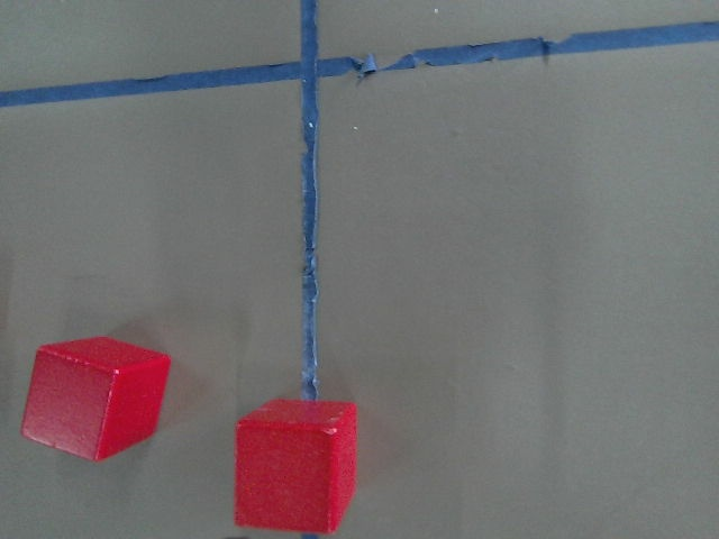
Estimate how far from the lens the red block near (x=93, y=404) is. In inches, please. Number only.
10.1
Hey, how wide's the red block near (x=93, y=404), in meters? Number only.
0.067
